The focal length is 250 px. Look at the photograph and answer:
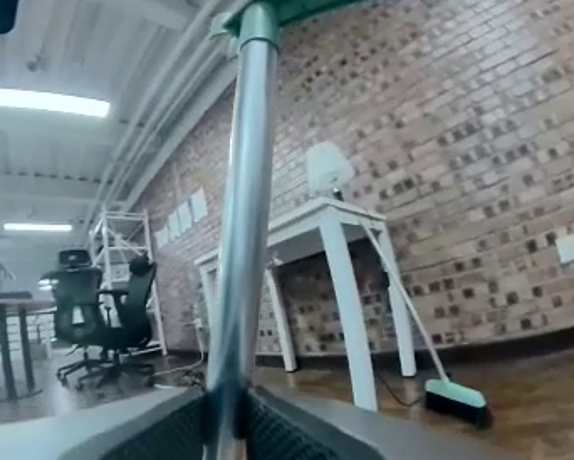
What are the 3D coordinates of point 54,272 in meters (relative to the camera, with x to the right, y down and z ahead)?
(-2.043, 0.342, 1.619)

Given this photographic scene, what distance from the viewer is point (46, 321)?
3068mm

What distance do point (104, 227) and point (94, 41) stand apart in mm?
1998

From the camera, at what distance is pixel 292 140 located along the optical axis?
163.5 centimetres

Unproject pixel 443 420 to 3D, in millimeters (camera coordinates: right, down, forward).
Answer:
(511, 552, 612)

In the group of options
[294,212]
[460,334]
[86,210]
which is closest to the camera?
[294,212]

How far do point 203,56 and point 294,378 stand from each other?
251.4cm

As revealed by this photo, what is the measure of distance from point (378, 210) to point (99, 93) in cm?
290.0

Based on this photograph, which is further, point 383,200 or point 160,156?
point 160,156

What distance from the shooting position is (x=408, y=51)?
1.19 meters

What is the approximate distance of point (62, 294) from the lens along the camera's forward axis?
1.63 metres

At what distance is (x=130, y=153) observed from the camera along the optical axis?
8.768ft

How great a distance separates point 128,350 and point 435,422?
191.3 centimetres

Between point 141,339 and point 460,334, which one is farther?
point 141,339

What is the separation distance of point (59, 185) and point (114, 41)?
2.65 m

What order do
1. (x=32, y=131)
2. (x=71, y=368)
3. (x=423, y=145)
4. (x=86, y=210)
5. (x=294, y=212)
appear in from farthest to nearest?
(x=86, y=210)
(x=32, y=131)
(x=71, y=368)
(x=423, y=145)
(x=294, y=212)

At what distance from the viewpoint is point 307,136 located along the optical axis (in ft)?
5.14

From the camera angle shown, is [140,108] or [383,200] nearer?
[383,200]

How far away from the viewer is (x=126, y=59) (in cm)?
190.7

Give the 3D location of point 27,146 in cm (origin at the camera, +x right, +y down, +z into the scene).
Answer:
(-326.6, -122.6, 216.1)

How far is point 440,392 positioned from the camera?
66.3 centimetres

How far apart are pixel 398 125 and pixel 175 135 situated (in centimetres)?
234.3

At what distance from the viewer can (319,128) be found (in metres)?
1.52
